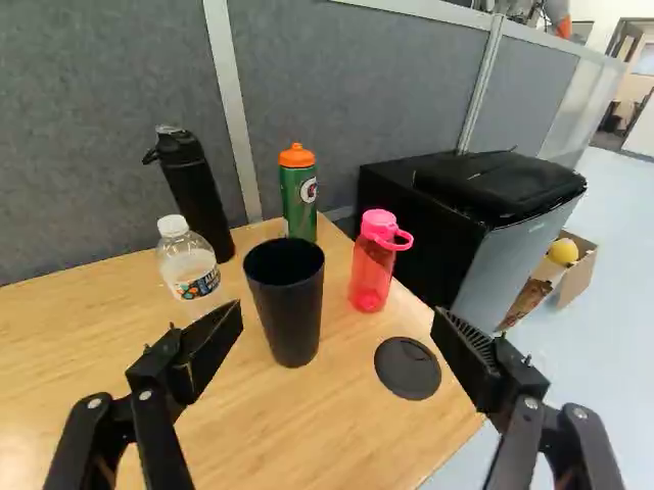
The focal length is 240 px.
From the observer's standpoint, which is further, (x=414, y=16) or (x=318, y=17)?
(x=414, y=16)

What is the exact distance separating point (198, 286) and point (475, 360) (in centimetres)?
30.7

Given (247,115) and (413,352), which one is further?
(247,115)

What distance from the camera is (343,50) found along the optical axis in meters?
0.56

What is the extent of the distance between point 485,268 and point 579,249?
128.6cm

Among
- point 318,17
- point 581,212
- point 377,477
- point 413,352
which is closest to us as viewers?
point 377,477

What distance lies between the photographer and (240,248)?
1.826ft

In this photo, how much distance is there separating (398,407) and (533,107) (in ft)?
4.72

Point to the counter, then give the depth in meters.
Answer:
[306,438], 0.278 meters

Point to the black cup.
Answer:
(289,322)

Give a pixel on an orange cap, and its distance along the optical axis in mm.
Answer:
[297, 157], 447 mm

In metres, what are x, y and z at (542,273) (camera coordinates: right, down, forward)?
(1.008, 0.091, 1.176)

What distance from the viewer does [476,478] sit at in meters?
0.76

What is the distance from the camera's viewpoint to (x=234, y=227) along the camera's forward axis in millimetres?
656

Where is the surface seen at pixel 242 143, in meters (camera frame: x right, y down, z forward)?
(-0.213, -0.254, 0.554)

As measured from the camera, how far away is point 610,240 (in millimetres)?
1878

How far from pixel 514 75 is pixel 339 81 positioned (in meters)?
0.79

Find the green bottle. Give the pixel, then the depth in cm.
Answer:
(293, 217), 50.8 cm

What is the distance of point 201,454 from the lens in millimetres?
265

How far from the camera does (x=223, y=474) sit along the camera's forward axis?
0.830 ft

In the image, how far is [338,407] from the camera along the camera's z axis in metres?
0.30
